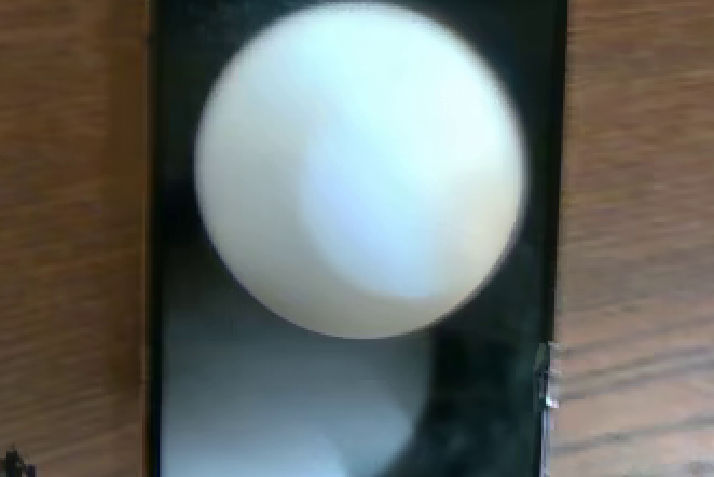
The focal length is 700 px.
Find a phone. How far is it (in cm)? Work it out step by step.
Location: (361, 3)
Opposite edges: (148, 264), (554, 268)
Size in the image = √((554 - 148)² + (268 - 264)²) = 406 px
Physical size ≈ 7.3 cm
Distance from the camera = focal length × physical size / size in the image = 700 × 7.3 / 406 = 12.6 cm
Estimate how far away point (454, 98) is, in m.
0.12
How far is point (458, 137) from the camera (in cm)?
12.5
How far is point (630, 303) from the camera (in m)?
0.14
